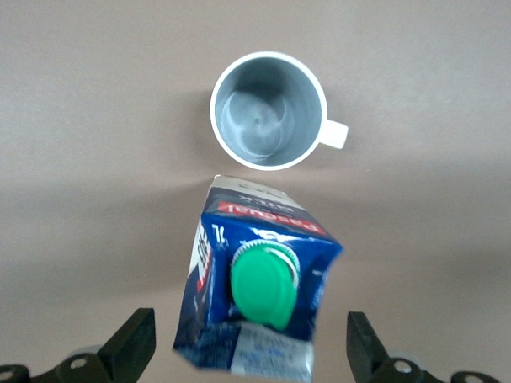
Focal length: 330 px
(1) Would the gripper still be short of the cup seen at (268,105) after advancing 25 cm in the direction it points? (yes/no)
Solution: No
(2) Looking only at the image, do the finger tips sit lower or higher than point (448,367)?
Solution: Higher
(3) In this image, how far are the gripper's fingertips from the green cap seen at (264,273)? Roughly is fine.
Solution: Approximately 4 cm
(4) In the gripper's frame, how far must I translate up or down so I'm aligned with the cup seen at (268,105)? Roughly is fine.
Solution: Up 14 cm
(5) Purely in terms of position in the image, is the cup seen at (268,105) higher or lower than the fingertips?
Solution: Higher
